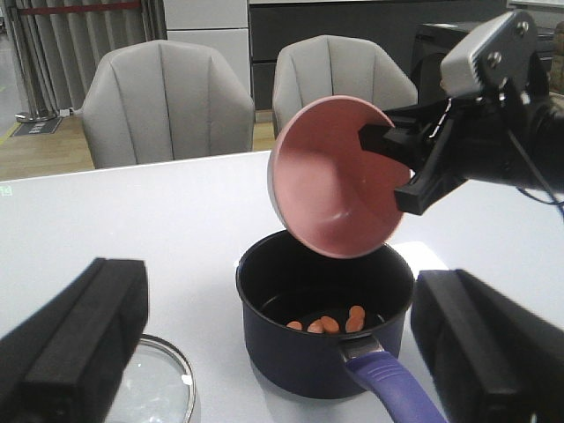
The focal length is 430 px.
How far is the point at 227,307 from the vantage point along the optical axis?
505mm

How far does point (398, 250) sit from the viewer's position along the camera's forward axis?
0.60m

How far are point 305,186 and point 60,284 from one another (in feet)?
1.18

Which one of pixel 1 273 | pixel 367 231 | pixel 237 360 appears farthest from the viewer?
pixel 1 273

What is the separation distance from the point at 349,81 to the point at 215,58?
0.44 metres

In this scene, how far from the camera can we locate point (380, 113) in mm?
372

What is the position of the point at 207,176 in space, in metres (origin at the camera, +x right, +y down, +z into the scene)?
(-0.144, -0.029, 0.829)

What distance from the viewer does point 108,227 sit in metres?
0.67

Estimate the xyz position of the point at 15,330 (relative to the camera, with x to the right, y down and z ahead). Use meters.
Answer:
(-0.052, 0.027, 0.084)

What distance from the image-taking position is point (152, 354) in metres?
0.45

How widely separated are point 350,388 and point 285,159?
209mm

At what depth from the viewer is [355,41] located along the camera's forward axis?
1.43m

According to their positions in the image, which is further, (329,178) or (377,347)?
(329,178)

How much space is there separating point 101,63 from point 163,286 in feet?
3.16

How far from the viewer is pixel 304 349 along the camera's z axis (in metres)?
0.36

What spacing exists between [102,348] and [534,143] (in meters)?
0.29

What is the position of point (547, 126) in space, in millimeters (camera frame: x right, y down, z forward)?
(171, -42, 282)

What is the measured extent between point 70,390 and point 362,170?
0.35m

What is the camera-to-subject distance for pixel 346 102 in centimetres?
36.4

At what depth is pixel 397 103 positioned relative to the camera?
1391 millimetres

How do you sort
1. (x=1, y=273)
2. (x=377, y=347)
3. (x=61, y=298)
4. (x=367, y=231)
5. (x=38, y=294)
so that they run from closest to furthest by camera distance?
(x=61, y=298) → (x=377, y=347) → (x=367, y=231) → (x=38, y=294) → (x=1, y=273)

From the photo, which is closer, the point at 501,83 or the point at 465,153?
the point at 501,83

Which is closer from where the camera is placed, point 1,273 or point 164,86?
point 1,273
